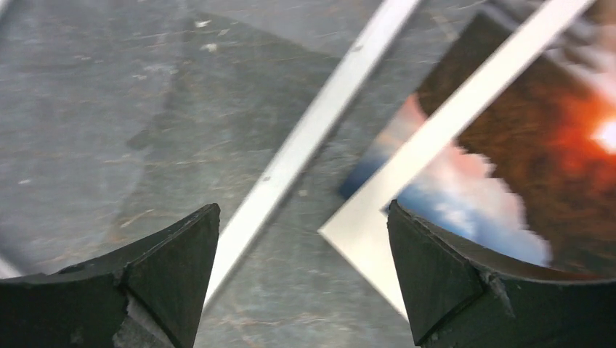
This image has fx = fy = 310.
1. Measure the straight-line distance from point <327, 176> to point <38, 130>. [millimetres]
281 mm
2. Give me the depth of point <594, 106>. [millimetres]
258 mm
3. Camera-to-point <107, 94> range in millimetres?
295 mm
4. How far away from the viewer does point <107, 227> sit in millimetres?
290 mm
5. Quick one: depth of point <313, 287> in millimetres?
273 mm
